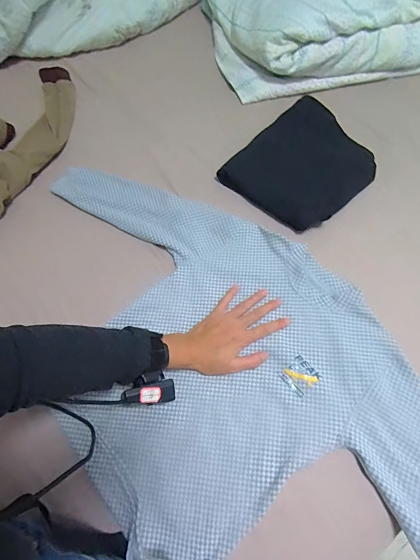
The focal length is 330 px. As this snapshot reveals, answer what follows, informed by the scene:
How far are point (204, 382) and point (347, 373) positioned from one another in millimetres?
208

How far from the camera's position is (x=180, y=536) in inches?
16.32

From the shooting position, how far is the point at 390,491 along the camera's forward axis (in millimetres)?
403

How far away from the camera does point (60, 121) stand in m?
0.72

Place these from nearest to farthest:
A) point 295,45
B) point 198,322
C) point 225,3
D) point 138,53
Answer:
point 198,322 < point 295,45 < point 225,3 < point 138,53

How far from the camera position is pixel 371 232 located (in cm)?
69.4

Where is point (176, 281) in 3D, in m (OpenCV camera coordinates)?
(-0.057, 0.003, 0.557)

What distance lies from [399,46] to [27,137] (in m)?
0.81

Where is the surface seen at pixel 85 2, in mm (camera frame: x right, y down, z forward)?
(-315, -703, 826)

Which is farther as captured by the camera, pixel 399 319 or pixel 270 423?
pixel 399 319

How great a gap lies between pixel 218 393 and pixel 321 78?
68.8 cm

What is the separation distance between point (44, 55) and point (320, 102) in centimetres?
74.3

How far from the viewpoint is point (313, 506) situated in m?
0.43

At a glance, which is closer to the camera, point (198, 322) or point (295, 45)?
point (198, 322)

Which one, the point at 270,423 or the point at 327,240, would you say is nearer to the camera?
the point at 270,423

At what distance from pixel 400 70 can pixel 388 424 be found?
2.356ft

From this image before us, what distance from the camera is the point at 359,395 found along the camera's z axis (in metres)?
0.45

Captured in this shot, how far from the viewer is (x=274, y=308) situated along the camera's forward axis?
1.737 feet

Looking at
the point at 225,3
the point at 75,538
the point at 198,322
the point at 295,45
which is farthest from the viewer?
the point at 225,3

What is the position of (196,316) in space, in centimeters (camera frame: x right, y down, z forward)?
(-2.2, 6.1, 53.9)

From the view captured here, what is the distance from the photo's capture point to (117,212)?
0.63 meters

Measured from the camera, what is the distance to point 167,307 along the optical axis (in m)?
0.54

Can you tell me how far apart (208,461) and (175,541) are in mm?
98
